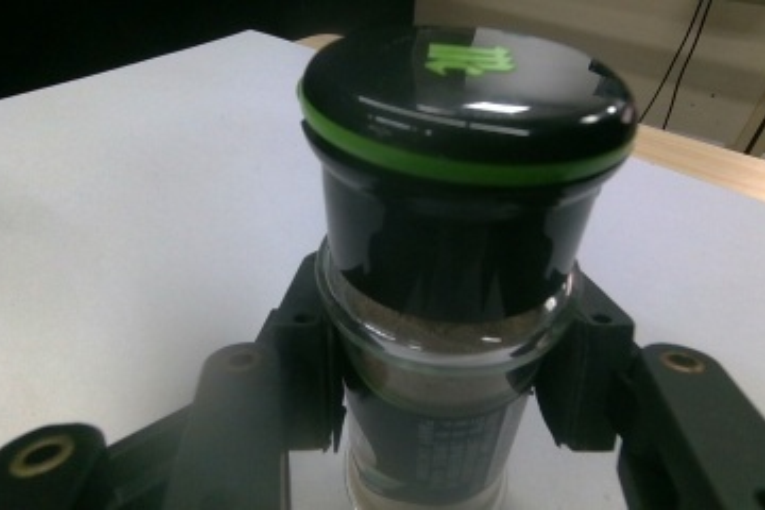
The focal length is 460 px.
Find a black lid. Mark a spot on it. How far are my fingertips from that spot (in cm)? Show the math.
Where the fingertips would meet: pixel (426, 281), depth ≈ 11.2 cm
Black lid: pixel (485, 107), depth ≈ 3.9 cm
Forward = object depth - fingertip depth = 3.9 - 11.2 = -7.3 cm
Right of the fingertips ≈ -0.1 cm
Down from the fingertips ≈ -1.9 cm
Distance = √(forward² + right² + down²) = √((-7.3)² + (-0.1)² + (-1.9)²) = 7.5 cm
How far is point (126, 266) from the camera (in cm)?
20.5
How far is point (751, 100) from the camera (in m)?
1.088
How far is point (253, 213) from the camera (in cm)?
23.6
